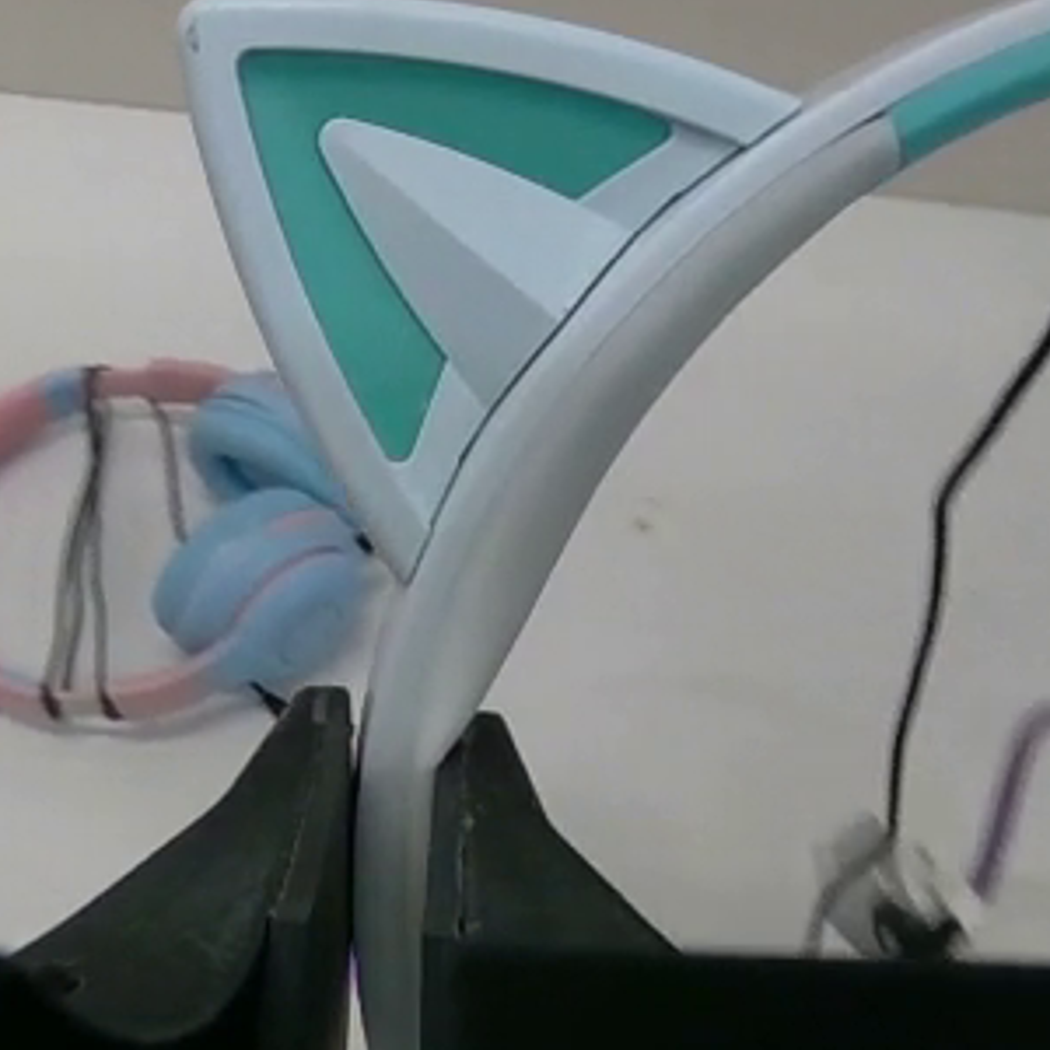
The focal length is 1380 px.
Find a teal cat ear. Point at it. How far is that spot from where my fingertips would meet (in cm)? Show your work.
Where the fingertips would meet: pixel (402, 733), depth ≈ 14.9 cm
Teal cat ear: pixel (432, 173), depth ≈ 11.4 cm
Forward = object depth − fingertip depth = 11.4 − 14.9 = -3.5 cm
Right of the fingertips ≈ 0.4 cm
Down from the fingertips ≈ -5.0 cm
Straight-line distance = √(forward² + right² + down²) = √((-3.5)² + 0.4² + (-5.0)²) = 6.1 cm
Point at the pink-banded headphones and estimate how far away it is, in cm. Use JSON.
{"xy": [260, 593], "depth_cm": 55.1}
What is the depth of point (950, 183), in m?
0.841
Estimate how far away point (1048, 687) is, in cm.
67.8
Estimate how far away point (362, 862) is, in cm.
12.3
